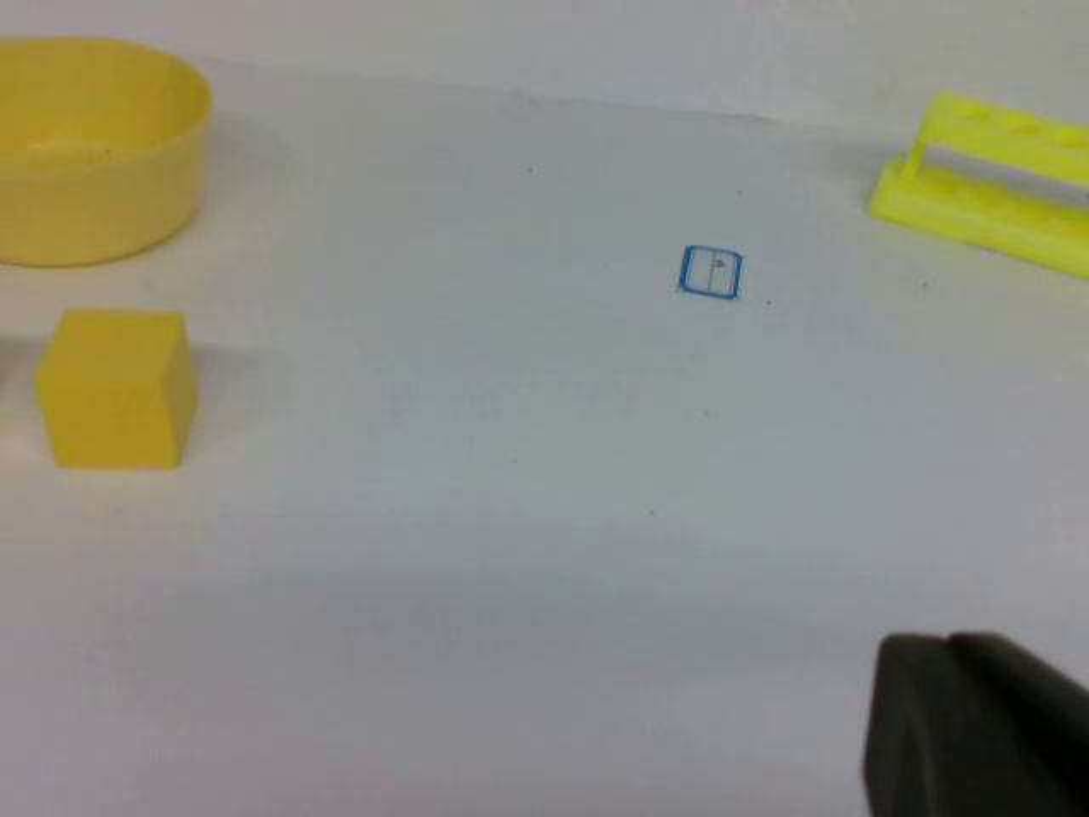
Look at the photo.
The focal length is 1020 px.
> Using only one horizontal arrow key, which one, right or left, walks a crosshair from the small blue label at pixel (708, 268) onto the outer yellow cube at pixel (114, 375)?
left
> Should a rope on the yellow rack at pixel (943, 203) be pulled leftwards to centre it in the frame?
yes
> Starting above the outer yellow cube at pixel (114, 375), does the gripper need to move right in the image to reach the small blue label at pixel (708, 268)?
yes
